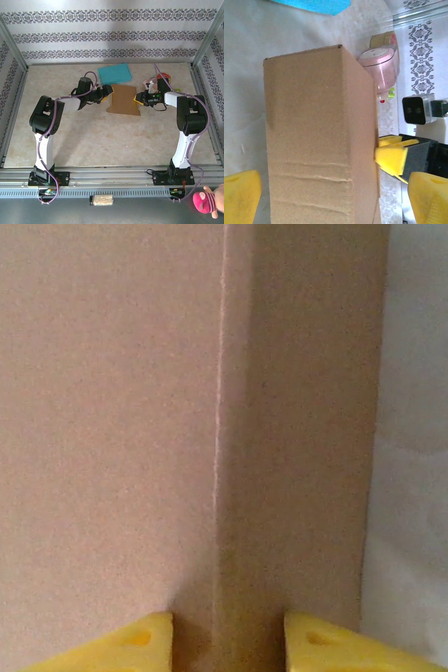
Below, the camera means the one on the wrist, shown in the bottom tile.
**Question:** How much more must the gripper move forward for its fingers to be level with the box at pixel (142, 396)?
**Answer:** 1.5 centimeters

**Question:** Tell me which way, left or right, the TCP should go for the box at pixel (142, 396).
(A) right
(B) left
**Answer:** B

